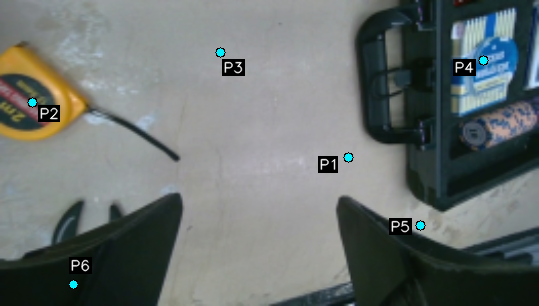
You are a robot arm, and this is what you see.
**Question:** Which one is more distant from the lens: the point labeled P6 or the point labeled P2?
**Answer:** That's the point labeled P2.

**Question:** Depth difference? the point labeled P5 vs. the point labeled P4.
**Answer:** by 0.147 metres

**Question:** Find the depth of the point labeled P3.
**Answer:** Depth: 0.247 metres.

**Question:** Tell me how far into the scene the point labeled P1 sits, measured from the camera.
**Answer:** That's 0.326 metres.

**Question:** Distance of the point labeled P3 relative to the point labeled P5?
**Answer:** About 0.370 metres, straight-line.

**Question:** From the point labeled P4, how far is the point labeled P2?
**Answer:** It's about 0.385 metres.

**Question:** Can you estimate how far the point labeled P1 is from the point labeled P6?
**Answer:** Approximately 0.296 metres.

